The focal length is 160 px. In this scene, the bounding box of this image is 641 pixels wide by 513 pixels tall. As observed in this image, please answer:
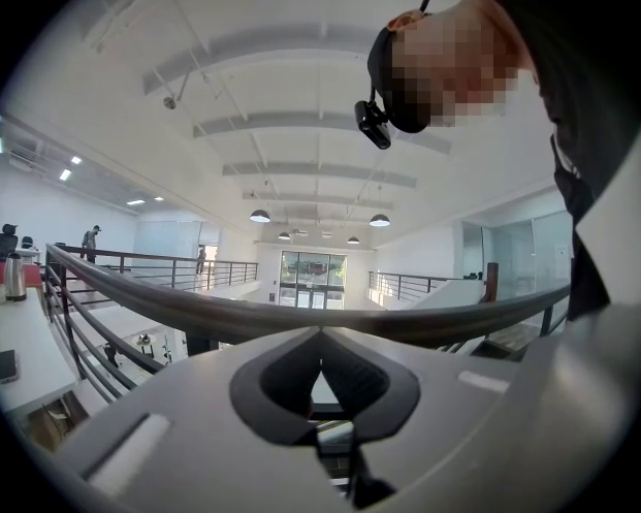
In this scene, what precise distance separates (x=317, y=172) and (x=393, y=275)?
3811 mm

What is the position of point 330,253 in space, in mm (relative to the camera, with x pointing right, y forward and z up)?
(487, 7378, 147)

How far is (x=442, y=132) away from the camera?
1974 millimetres

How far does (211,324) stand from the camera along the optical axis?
216mm

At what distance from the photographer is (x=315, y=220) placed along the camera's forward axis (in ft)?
21.03

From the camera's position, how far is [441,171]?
2.67 meters

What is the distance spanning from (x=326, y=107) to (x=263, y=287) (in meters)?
7.09

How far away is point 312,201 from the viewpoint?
490.8cm

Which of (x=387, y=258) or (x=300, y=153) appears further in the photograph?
(x=387, y=258)

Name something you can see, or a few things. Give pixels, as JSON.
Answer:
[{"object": "metal flask", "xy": [13, 279]}]

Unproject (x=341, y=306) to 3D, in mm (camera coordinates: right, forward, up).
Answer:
(1008, 7446, -2436)

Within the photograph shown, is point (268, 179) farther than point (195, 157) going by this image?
Yes

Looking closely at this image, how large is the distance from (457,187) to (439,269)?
1820mm

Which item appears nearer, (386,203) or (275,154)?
(275,154)

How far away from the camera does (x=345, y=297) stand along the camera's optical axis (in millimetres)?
7308

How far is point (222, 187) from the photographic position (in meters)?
3.84

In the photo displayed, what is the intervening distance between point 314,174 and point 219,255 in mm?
3719

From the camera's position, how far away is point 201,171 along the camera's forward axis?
9.572 ft
